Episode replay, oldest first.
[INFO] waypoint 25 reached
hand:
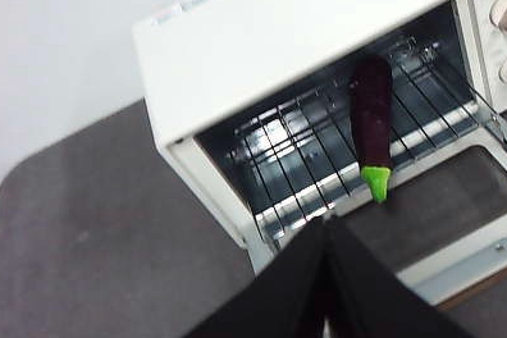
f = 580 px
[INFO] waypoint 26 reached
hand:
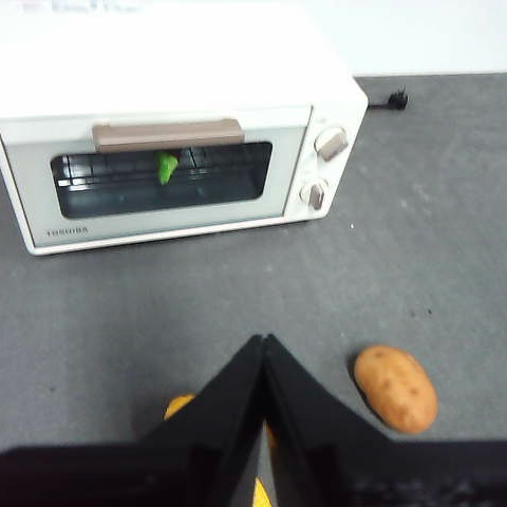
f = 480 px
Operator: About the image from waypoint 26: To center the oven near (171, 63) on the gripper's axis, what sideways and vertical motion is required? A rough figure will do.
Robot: left 0.09 m and up 0.08 m
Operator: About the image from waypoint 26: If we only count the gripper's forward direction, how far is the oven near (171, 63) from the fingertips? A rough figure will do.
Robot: around 0.41 m
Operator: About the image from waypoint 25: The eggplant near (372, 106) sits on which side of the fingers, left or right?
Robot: right
